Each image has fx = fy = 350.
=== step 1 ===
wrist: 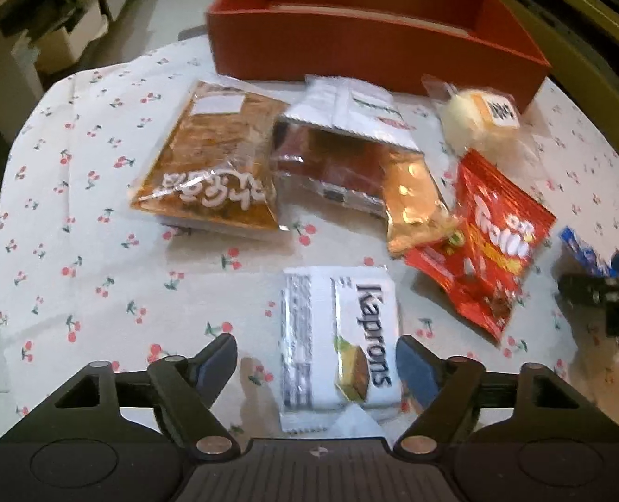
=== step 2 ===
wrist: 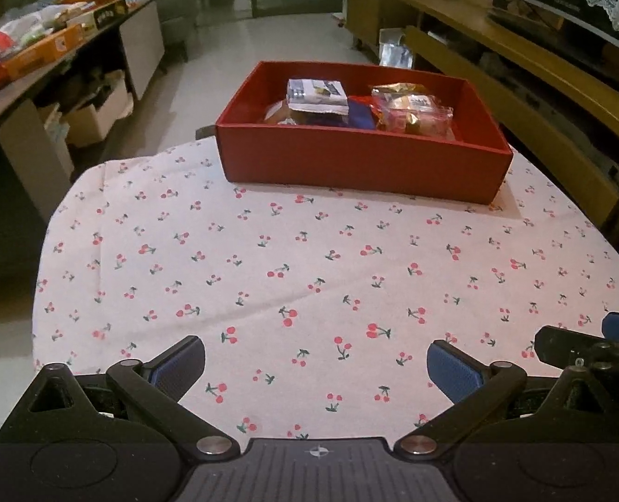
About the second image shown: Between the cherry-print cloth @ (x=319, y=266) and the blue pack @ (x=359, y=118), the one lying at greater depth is the blue pack.
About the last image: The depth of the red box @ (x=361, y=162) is 316 millimeters.
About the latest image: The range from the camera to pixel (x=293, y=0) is 2133 millimeters.
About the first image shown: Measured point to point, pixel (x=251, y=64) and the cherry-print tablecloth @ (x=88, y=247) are 192 millimeters apart.
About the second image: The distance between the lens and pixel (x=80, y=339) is 236 millimeters.
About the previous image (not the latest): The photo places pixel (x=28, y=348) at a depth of 164 millimeters.
